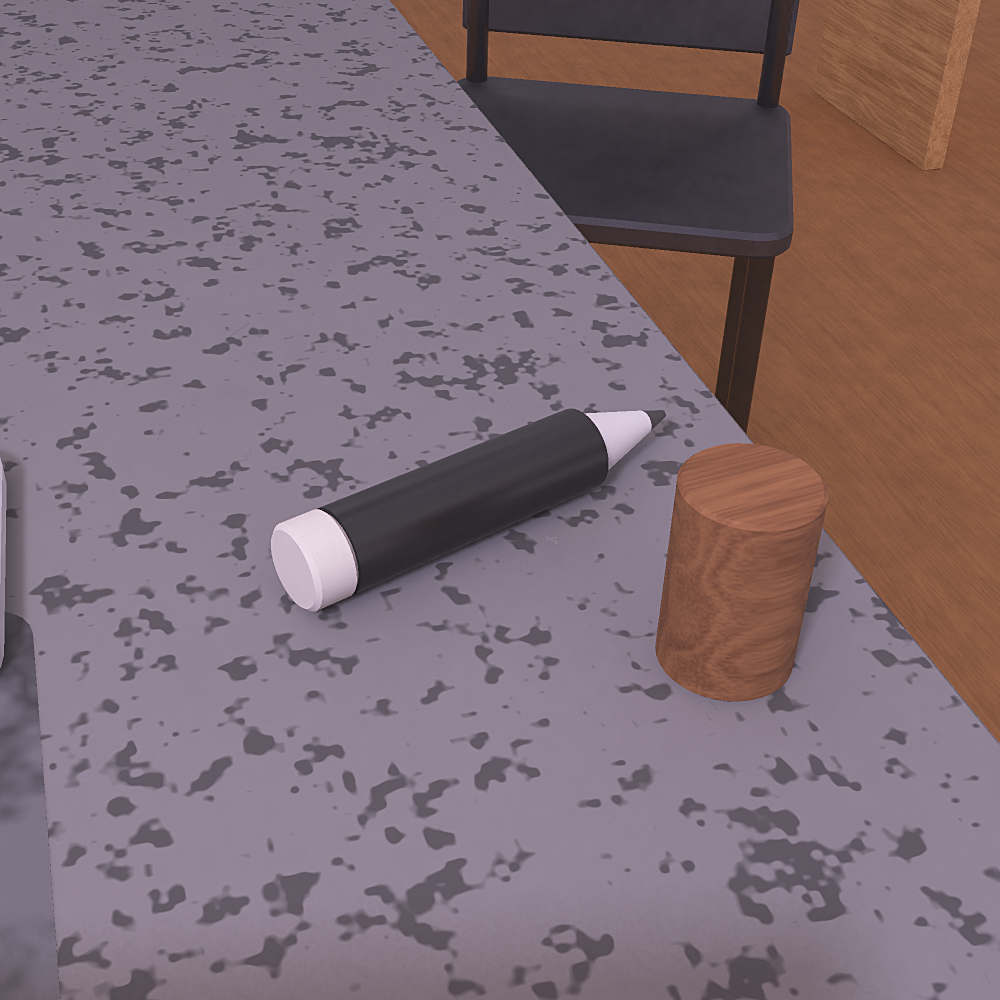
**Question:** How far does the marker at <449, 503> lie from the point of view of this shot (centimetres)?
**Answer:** 27.8 centimetres, roughly.

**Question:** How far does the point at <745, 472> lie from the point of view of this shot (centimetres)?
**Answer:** 24.5 centimetres, roughly.

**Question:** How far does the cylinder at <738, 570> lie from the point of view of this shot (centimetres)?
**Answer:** 23.8 centimetres, roughly.

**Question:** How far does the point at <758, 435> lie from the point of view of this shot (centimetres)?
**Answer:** 201.8 centimetres, roughly.

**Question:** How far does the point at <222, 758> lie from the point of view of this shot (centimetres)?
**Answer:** 24.1 centimetres, roughly.

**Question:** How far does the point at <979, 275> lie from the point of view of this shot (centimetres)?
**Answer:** 245.6 centimetres, roughly.

